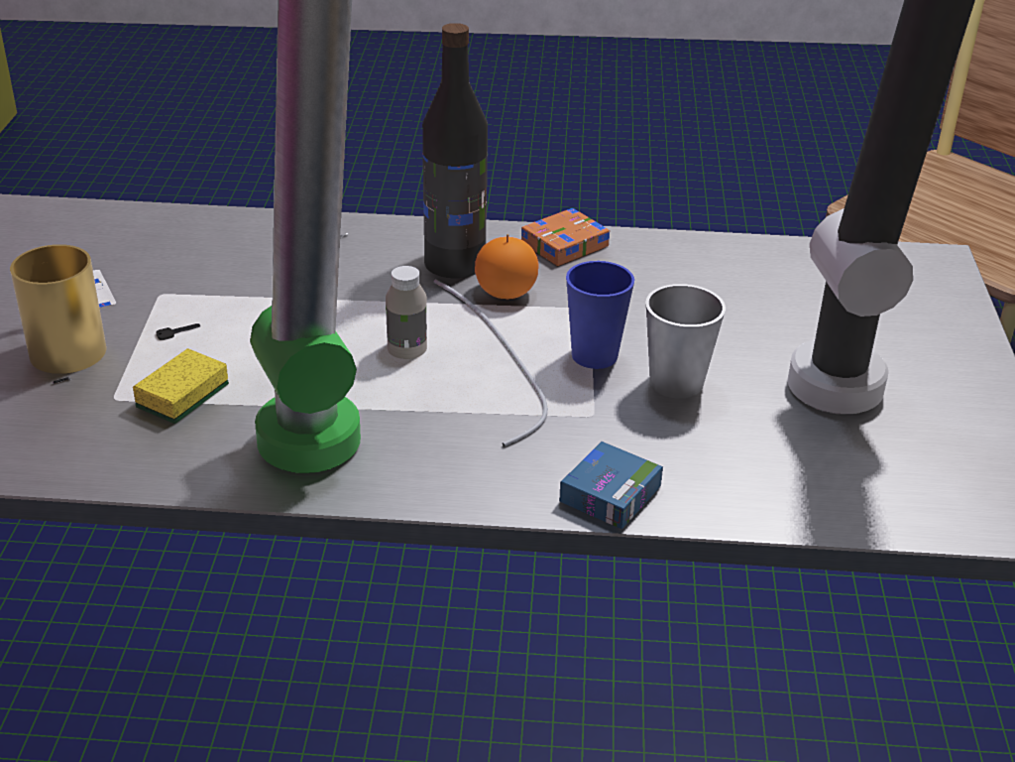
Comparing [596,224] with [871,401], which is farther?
[596,224]

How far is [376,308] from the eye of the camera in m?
1.605

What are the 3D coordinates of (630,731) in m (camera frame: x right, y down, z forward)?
(0.196, 0.555, 2.167)

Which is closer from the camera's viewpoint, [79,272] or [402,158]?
[79,272]

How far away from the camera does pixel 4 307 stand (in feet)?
5.212

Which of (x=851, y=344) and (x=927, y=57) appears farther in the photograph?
(x=851, y=344)

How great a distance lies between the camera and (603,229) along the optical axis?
1722 mm

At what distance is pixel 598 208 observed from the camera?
3.583 m

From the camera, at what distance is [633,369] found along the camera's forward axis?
4.970 feet

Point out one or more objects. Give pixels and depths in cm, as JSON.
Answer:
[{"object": "box", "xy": [565, 236], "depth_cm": 170.6}]

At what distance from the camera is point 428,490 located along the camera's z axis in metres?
1.338

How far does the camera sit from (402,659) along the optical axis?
228.1cm

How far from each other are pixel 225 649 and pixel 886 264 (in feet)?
4.535

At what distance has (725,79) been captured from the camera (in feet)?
14.093

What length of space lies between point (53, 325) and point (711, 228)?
2318mm

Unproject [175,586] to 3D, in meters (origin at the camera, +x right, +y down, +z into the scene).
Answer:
(-0.584, 0.362, 2.408)

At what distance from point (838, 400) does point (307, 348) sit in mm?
562

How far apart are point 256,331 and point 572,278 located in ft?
1.184
